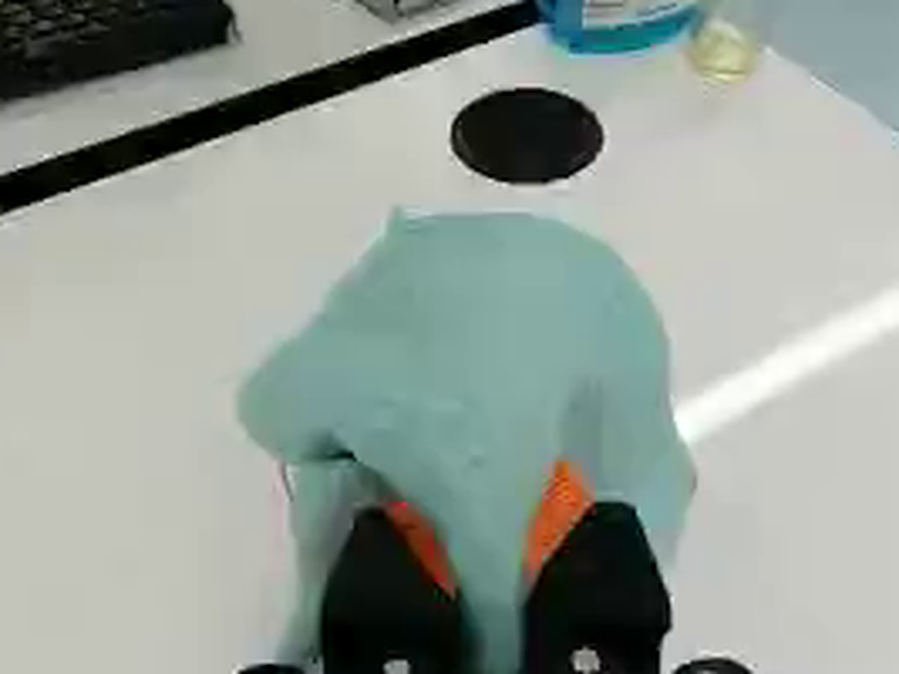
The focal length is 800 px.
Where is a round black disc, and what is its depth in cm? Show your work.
Location: (523, 136)
Opposite edges: (452, 136), (601, 136)
Size in pixels = 601 - 452 = 149 px
Physical size ≈ 8.8 cm
Distance = focal length × physical size / size in pixels = 800 × 8.8 / 149 = 47.2 cm
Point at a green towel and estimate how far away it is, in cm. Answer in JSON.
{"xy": [486, 348], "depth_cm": 14.4}
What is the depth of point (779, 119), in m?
0.490
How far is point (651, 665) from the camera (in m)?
0.130
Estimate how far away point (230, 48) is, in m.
0.533
